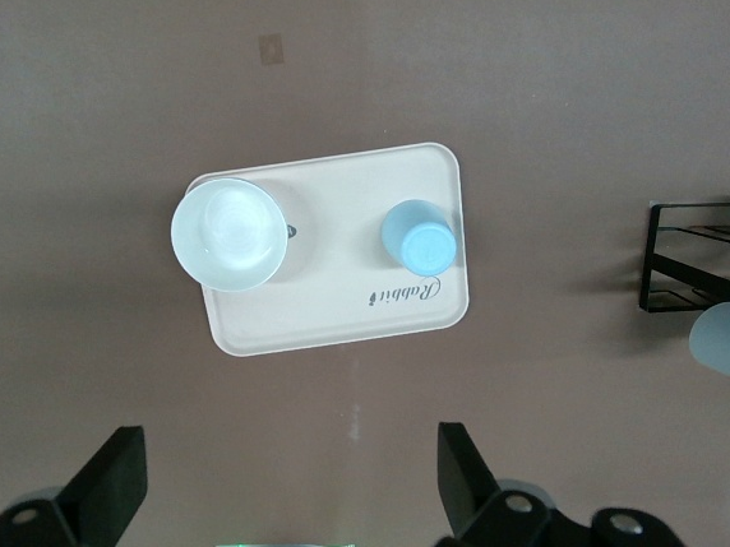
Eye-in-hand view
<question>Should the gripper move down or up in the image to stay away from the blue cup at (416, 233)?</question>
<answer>Down</answer>
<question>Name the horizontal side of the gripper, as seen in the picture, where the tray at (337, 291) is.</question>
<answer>Right</answer>
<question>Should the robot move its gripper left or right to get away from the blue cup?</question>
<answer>Left</answer>
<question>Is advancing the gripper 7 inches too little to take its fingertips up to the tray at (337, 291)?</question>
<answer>Yes</answer>
